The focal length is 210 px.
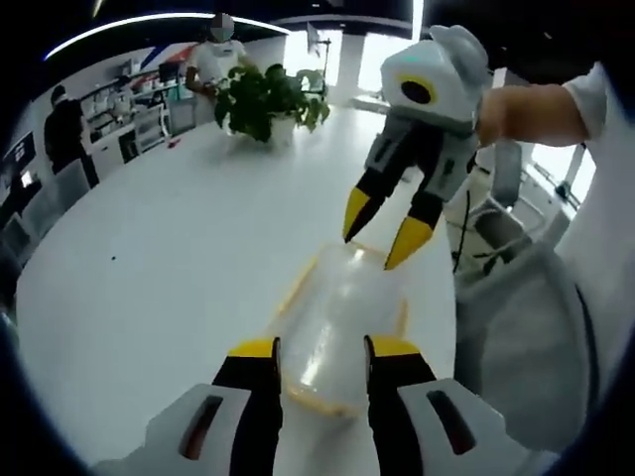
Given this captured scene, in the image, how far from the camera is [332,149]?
68.3cm

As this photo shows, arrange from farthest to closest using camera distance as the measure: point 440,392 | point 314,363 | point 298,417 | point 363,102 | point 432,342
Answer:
point 363,102 → point 432,342 → point 314,363 → point 298,417 → point 440,392

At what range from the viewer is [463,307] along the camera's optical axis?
0.269m

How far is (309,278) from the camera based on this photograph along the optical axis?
0.292 metres

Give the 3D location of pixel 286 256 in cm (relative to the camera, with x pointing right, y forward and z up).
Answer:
(-5.6, 31.7, -2.8)

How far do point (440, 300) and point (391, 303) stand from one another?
86 millimetres

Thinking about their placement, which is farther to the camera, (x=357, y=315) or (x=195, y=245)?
(x=195, y=245)

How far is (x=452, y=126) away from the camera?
0.404ft

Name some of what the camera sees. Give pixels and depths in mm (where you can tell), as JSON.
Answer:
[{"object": "grey chair", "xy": [516, 288]}, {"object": "white table", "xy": [169, 228], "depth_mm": 330}, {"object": "potted plant", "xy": [263, 99], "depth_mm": 473}, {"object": "clear plastic container", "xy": [342, 312]}]

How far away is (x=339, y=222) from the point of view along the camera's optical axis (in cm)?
38.9

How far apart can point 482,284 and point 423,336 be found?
0.432 ft

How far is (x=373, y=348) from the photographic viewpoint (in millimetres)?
89

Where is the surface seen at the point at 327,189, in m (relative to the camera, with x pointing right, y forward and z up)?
(0.011, 0.471, 0.110)

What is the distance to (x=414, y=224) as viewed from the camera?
15.0 centimetres

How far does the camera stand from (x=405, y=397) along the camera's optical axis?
48 millimetres

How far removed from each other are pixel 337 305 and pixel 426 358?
13.9cm

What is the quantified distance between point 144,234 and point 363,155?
680 millimetres

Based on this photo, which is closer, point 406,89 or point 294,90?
point 406,89
